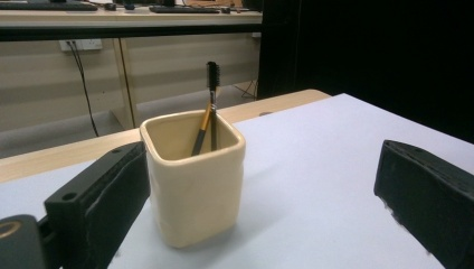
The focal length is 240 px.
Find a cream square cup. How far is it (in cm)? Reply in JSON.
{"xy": [196, 182], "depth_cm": 19.8}
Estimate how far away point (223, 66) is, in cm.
175.0
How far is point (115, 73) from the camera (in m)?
1.324
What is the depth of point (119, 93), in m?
1.384
